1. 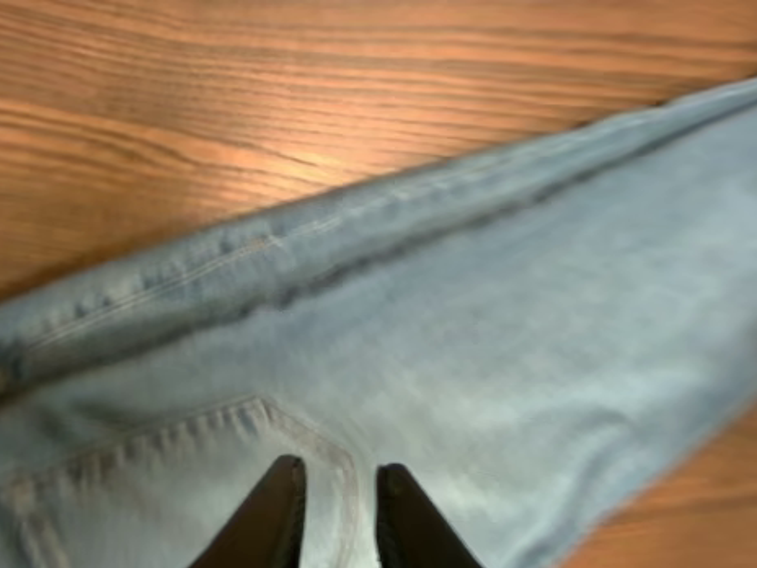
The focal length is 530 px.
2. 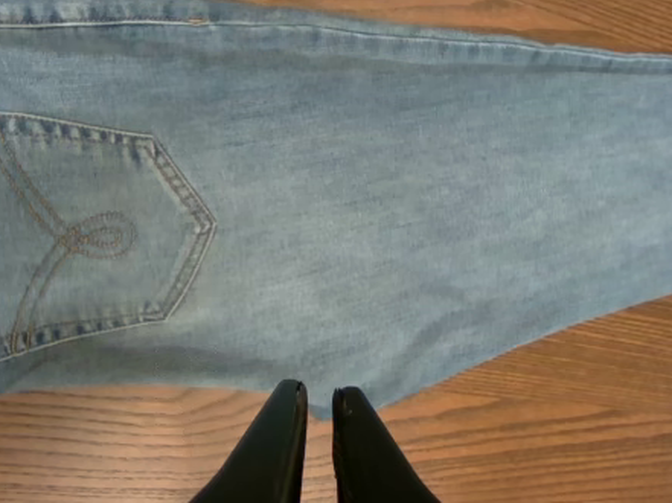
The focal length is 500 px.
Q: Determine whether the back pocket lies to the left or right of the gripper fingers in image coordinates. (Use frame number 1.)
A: left
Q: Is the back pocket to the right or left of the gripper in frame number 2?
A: left
